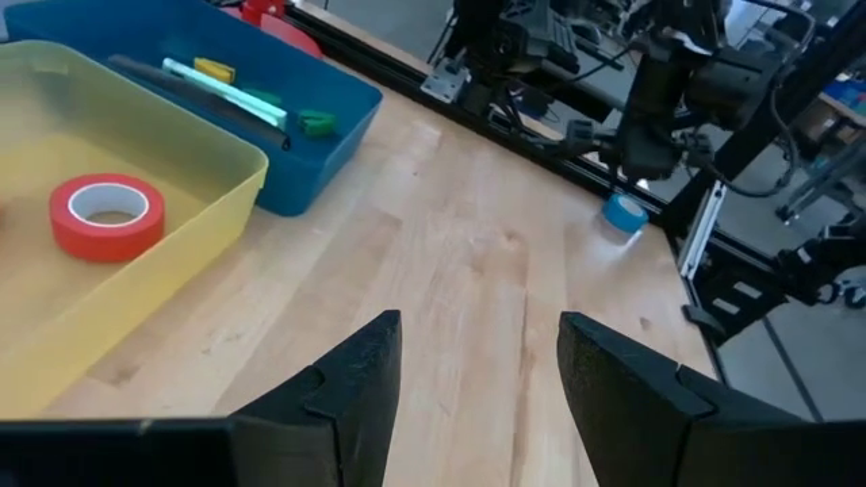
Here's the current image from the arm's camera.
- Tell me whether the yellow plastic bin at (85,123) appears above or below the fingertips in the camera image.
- The yellow plastic bin at (85,123) appears above the fingertips in the camera image.
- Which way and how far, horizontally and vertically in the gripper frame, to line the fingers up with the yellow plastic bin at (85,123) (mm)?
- Go 287 millimeters left and 31 millimeters up.
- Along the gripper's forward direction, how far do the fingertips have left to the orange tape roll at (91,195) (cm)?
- 18.2 centimeters forward.
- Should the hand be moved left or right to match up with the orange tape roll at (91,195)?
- left
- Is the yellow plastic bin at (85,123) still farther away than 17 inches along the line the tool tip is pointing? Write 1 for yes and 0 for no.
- 0
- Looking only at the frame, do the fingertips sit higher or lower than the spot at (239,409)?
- The fingertips are higher in the frame.
